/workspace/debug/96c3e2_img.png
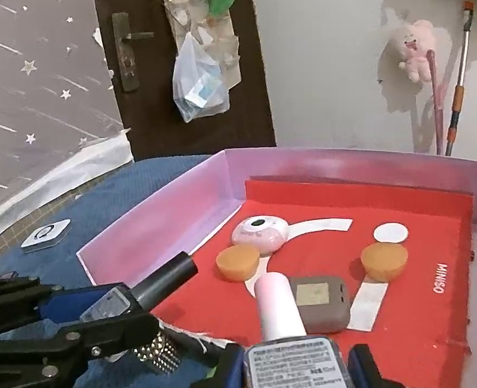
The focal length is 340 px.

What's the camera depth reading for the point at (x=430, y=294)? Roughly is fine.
21 centimeters.

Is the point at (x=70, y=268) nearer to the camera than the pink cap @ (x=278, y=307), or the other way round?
The pink cap @ (x=278, y=307).

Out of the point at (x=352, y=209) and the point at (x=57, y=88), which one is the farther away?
The point at (x=57, y=88).

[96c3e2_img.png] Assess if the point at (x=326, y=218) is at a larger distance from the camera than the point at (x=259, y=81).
Nope.

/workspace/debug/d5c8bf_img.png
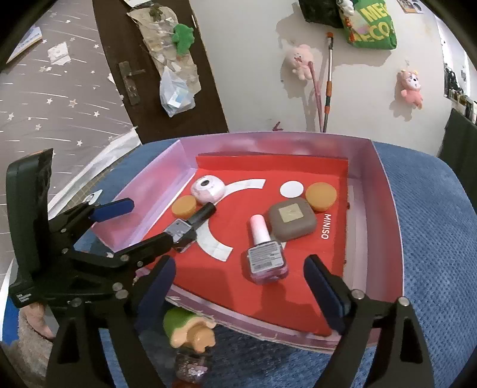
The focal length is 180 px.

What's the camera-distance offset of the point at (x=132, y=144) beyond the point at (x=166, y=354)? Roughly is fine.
59 centimeters.

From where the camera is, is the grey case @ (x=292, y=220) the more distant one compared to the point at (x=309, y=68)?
Nope.

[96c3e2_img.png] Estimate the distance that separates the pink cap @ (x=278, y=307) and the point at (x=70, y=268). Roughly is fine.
35 centimeters.

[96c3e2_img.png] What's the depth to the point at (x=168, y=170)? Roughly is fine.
64 centimeters.

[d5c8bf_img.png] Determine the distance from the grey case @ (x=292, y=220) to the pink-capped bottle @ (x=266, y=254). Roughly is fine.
5 centimeters.

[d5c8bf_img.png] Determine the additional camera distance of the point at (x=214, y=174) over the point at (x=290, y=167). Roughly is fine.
6 centimeters.

